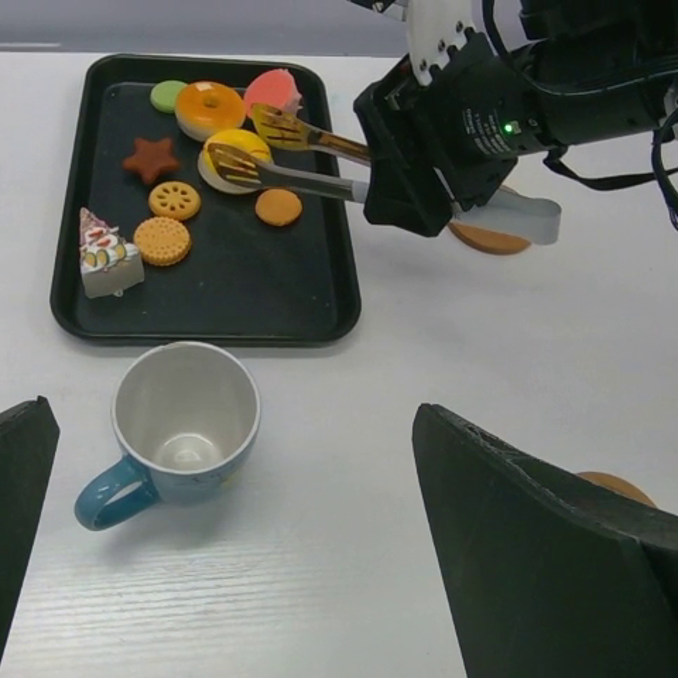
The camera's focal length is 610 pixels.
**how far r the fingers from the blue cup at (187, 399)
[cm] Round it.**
25 centimeters.

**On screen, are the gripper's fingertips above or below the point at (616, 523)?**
Above.

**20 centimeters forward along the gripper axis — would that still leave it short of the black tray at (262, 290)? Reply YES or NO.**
YES.

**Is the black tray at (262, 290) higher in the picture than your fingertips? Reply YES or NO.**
YES.

